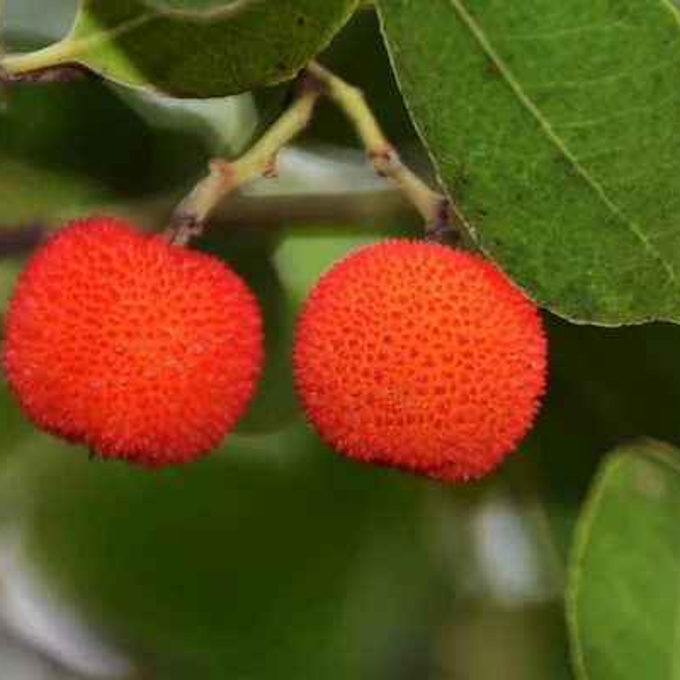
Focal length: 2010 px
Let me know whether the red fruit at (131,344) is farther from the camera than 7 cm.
yes
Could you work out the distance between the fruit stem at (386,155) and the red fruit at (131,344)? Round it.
3 cm
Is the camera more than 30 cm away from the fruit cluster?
no
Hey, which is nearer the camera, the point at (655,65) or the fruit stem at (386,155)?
the point at (655,65)
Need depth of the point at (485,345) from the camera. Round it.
15 cm
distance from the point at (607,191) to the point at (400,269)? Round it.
2 cm
